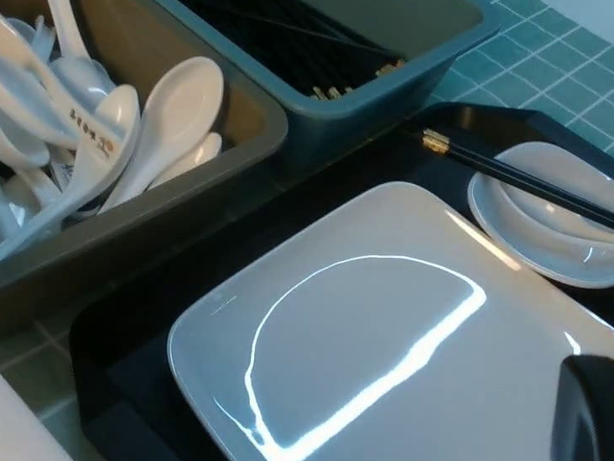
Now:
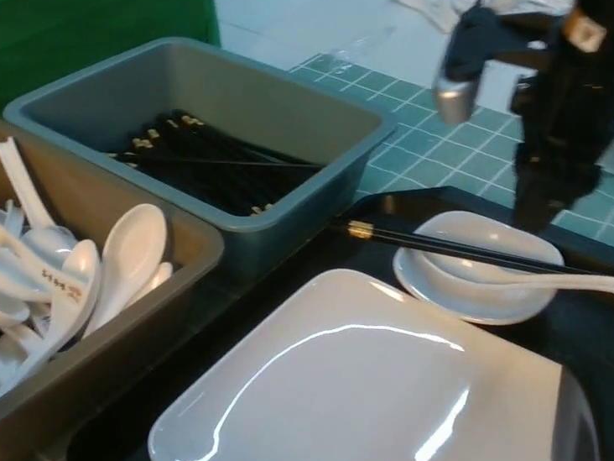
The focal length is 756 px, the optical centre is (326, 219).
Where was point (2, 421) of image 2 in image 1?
[1, 289]
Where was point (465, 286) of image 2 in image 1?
[543, 233]
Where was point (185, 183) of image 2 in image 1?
[242, 41]
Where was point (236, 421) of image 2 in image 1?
[266, 337]
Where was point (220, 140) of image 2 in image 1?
out of view
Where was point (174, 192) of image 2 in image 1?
[236, 51]
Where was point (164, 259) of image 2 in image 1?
[214, 128]
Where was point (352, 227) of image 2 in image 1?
[427, 136]
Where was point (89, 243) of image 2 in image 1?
[130, 90]
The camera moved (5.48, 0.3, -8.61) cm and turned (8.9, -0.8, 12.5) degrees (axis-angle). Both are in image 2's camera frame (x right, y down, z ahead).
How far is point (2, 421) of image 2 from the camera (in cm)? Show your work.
In image 1: (1, 289)
Lens distortion: small
Corrected for the turn = (1, 289) rotated by (-8.9, 0.8, -12.5) degrees = (39, 479)
Parallax in y = 479 − 421 = 58 px
Pixels from centre = 479 − 219 = 260 px
Depth = (focal length × move down − pixels from centre × move ahead) ÷ parallax = (756 × 0.3 − 260 × (-8.61)) ÷ 58 = (226.8 − (-2238.6)) ÷ 58 = 2465.4 ÷ 58 = 42.5 cm
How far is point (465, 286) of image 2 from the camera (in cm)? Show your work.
In image 1: (543, 233)
Lens distortion: small
Corrected for the turn = (543, 233) rotated by (-8.9, 0.8, -12.5) degrees = (567, 302)
Parallax in x = 567 − 465 = 102 px
Pixels from centre = 567 − 326 = 241 px
Depth = (focal length × move right − pixels from centre × move ahead) ÷ parallax = (756 × 5.48 − 241 × (-8.61)) ÷ 102 = (4142.88 − (-2075.01)) ÷ 102 = 6217.89 ÷ 102 = 61.0 cm
